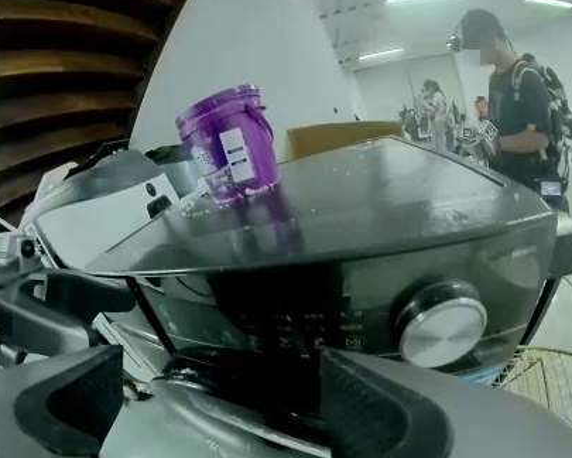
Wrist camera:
Query: Estimate the depth separation of the spot at pixel 355,139 relative to the spot at pixel 168,222. I need it in cm.
Result: It's 62.0 centimeters farther away.
Query: Which is nearer to the camera, would you say: the spot at pixel 209,355 or the control panel at 334,304?
Result: The control panel at 334,304 is closest.
Query: how far away is the spot at pixel 420,188 from the camera in this shot
I need it in cm.
Result: It's roughly 19.6 centimeters from the lens.
Query: What is the distance between the spot at pixel 168,222 and the spot at pixel 322,178, measured point to point, in cm?
Result: Roughly 28.5 centimeters in a straight line.
Query: how far the control panel at 334,304 from the spot at pixel 154,96
I need it in cm.
Result: Roughly 186.7 centimeters in a straight line.
Query: Please report the distance between the lens and the spot at pixel 154,96. I need it in cm.
Result: It's 130.6 centimeters away.
Query: Give the range difference of the spot at pixel 191,74 relative to the spot at pixel 322,178. I need it in cm.
Result: Something like 90.3 centimeters.
